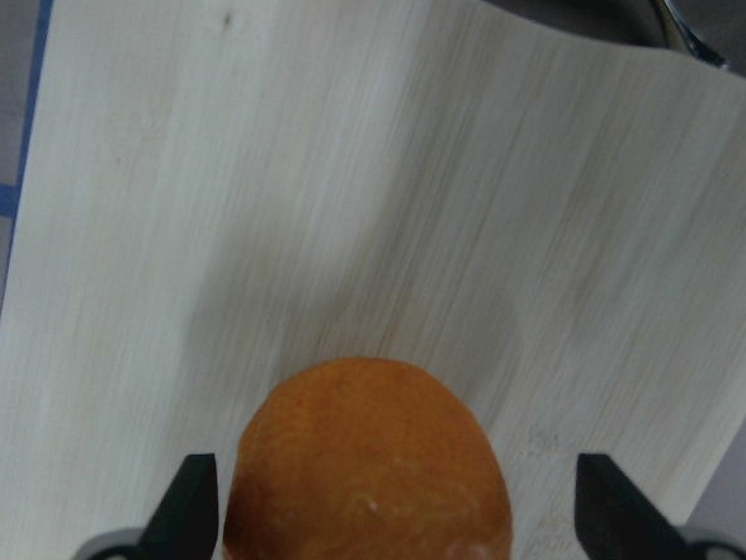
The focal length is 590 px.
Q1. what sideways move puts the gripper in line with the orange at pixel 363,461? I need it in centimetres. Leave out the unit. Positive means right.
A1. -0.8

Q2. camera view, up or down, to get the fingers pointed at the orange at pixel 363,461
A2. up

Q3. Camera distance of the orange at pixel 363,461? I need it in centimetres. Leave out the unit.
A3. 12.6

